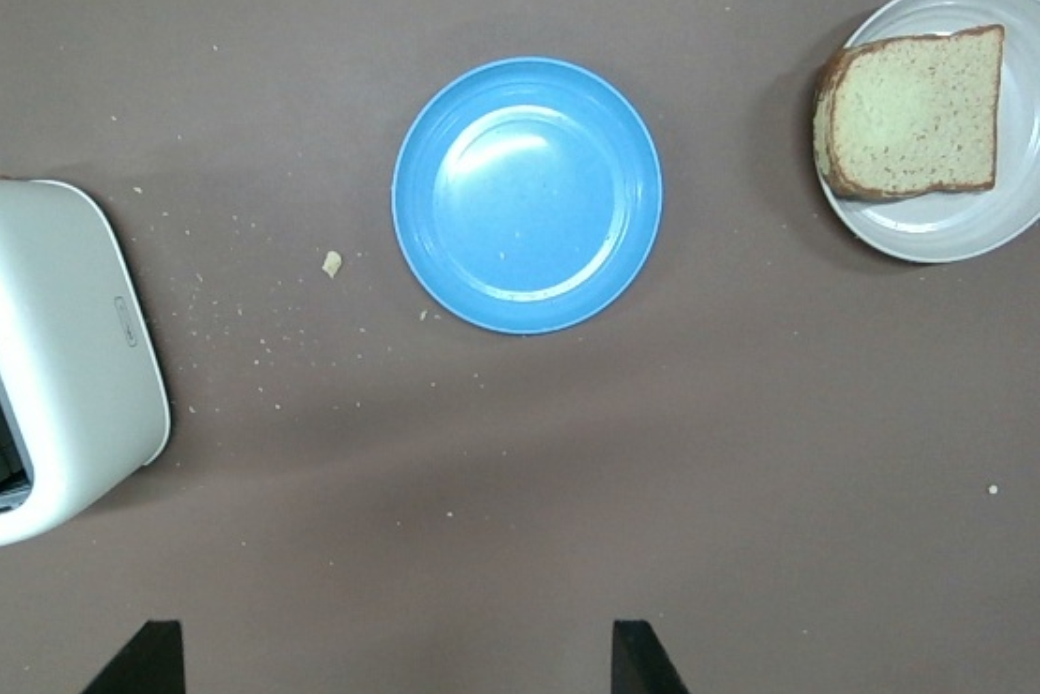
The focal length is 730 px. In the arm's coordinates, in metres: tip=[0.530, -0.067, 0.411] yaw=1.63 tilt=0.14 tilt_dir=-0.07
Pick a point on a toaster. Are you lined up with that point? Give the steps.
Toaster: at (0, 278)
Where the gripper would land: (442, 321)
Offset right in the picture ≈ -0.248 m
Offset up in the picture ≈ 0.058 m
Picture right, in the arm's axes = (cos(yaw), sin(yaw)) = (cos(1.63), sin(1.63)) = (-0.059, 0.998)
Picture up, in the arm's axes = (-sin(yaw), cos(yaw)) = (-0.998, -0.059)
Move = offset right × picture right + offset up × picture up = -0.248 × (-0.059, 0.998) + 0.058 × (-0.998, -0.059) = (-0.043, -0.251) m
New position = tip + move = (0.530, -0.067) + (-0.043, -0.251) = (0.487, -0.318) m
Length of the move = √((-0.043)² + (-0.251)²) = 0.255 m
Lined up (within 0.02 m)? 0.255 ≥ 0.02, so no
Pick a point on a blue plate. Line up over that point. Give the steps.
Blue plate: at (525, 194)
Where the gripper would land: (442, 321)
Offset right in the picture ≈ 0.065 m
Offset up in the picture ≈ 0.096 m
Picture right, in the arm's axes = (cos(yaw), sin(yaw)) = (cos(1.63), sin(1.63)) = (-0.059, 0.998)
Picture up, in the arm's axes = (-sin(yaw), cos(yaw)) = (-0.998, -0.059)
Move = offset right × picture right + offset up × picture up = 0.065 × (-0.059, 0.998) + 0.096 × (-0.998, -0.059) = (-0.100, 0.059) m
New position = tip + move = (0.530, -0.067) + (-0.100, 0.059) = (0.430, -0.008) m
Length of the move = √((-0.100)² + 0.059²) = 0.116 m
Lined up before the move (within 0.02 m)? 0.116 ≥ 0.02, so no
